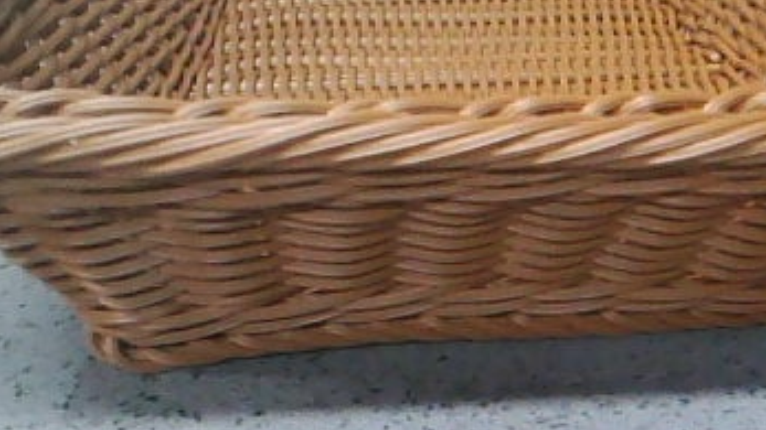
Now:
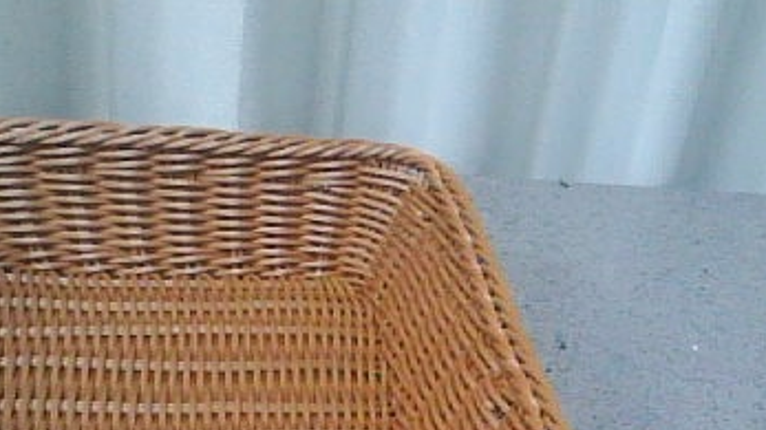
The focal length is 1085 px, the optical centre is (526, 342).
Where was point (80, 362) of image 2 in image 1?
[359, 16]
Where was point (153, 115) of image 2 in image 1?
out of view
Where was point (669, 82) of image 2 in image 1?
out of view
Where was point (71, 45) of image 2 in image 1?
out of view
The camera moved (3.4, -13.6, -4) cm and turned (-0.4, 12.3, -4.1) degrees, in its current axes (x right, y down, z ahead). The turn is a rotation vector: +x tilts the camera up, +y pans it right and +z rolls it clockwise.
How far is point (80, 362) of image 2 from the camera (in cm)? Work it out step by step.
In image 1: (359, 16)
Lens distortion: small
Without the rotation = (359, 16) rotated by (0.4, -12.3, 4.1) degrees = (134, -31)
Parallax in y = -31 - 362 = -393 px
Pixels from centre = -31 - 342 = -373 px
Depth = (focal length * move down - pixels from centre * move ahead) / parallax = (1085 * (-13.6) - (-373) * (-4)) / (-393) = (-14756 - 1492) / (-393) = -16248 / (-393) = 41.3 cm
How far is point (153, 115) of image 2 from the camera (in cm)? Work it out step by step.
In image 1: out of view, so can't triangulate
Depth ~ 63.1 cm
